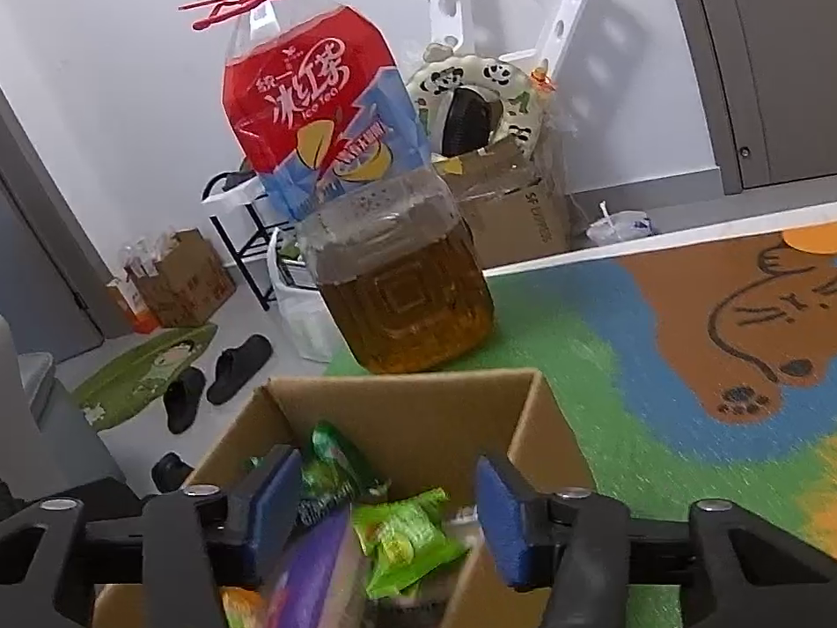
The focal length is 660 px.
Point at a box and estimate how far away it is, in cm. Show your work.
Pixel: (187, 286)
Opposite edges: (160, 258), (213, 311)
Size in pixels = √((213 - 160)² + (311 - 258)²) = 75 px
Real size ≈ 29.5 cm
Distance = focal length × real size / size in pixels = 660 × 29.5 / 75 = 259.6 cm
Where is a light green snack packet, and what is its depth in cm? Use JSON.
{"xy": [407, 541], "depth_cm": 24.6}
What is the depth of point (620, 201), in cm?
186.5
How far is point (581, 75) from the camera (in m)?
1.689
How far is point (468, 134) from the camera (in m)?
1.617
